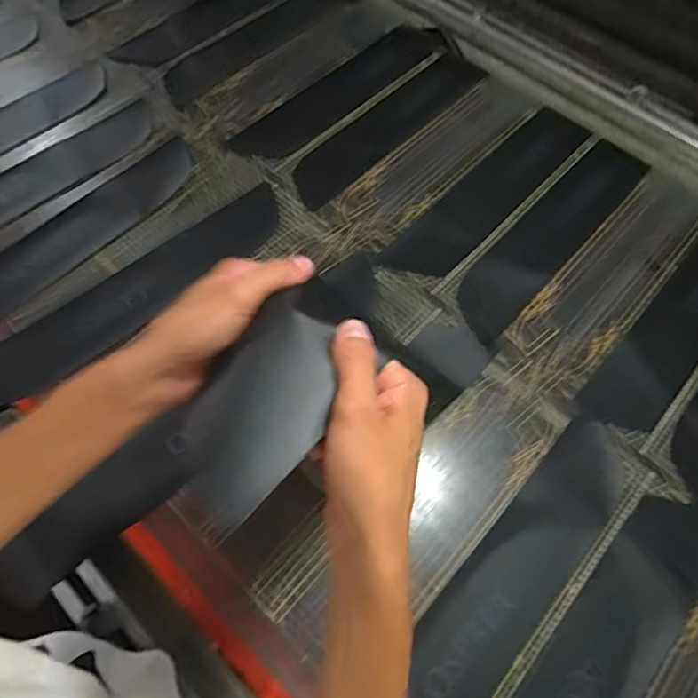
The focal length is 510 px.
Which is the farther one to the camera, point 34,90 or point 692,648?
point 34,90

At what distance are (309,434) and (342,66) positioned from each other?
3.508 feet

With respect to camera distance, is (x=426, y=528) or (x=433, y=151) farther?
(x=433, y=151)

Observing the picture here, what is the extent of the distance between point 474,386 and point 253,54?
86.8 centimetres

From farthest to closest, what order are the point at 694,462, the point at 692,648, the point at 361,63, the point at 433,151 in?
the point at 361,63 → the point at 433,151 → the point at 694,462 → the point at 692,648

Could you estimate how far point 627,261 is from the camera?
89.5 centimetres

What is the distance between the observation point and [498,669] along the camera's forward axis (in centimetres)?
61.3

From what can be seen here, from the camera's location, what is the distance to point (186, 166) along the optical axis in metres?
0.95

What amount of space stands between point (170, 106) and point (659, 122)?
3.298 ft

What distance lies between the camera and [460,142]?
3.384 feet

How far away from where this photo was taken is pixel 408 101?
1.07 m

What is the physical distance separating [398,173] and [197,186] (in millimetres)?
374

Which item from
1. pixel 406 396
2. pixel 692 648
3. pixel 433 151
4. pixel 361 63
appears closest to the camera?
pixel 406 396

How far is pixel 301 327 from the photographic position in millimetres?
302

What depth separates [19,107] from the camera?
1003 mm

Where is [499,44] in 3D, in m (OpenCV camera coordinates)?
(0.342, -0.691, 1.155)

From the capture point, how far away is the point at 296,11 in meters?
1.20

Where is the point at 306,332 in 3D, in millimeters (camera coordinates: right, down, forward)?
(-25, -10, 301)

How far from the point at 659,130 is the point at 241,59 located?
891mm

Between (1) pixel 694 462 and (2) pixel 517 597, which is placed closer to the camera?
(2) pixel 517 597

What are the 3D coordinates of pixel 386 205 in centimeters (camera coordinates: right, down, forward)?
(6.9, -26.2, 93.0)

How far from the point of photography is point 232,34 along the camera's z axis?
113.2cm

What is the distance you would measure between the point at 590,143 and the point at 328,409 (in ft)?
3.30
